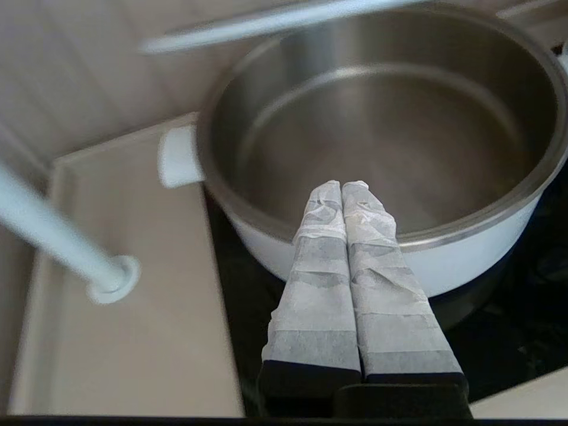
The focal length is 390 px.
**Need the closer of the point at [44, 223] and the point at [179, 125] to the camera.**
The point at [44, 223]

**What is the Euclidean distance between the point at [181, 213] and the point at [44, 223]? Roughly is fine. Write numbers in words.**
Thirteen centimetres

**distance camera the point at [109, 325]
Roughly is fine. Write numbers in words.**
Thirty-eight centimetres

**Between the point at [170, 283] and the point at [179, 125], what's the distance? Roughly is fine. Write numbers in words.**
Twenty-five centimetres

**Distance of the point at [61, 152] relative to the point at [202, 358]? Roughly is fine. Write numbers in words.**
Forty-two centimetres

